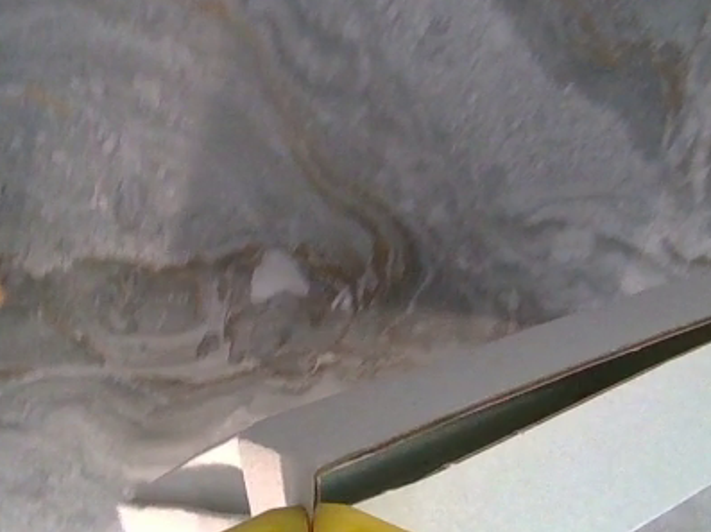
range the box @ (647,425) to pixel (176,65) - 170 millimetres.
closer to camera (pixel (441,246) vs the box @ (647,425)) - The box @ (647,425).
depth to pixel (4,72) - 199 millimetres.
